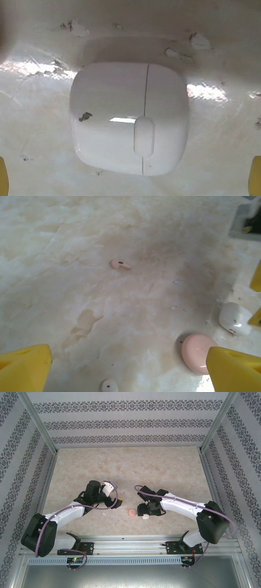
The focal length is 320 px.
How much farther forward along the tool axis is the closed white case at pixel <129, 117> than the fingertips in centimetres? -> about 2.0 cm
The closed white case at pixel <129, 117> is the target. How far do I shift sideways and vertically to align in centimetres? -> 0.0 cm to the right; 0.4 cm up
